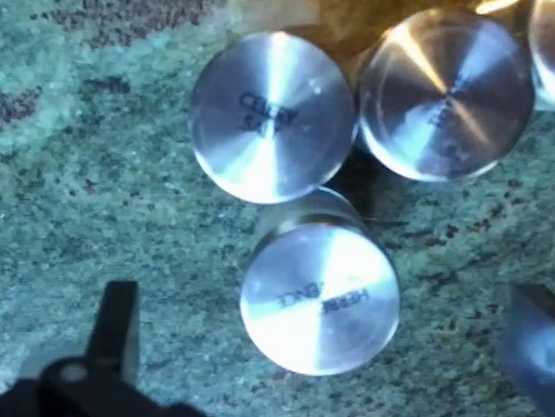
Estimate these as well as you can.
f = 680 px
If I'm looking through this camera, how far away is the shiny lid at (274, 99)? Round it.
18 cm.
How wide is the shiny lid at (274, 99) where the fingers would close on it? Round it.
4 cm.
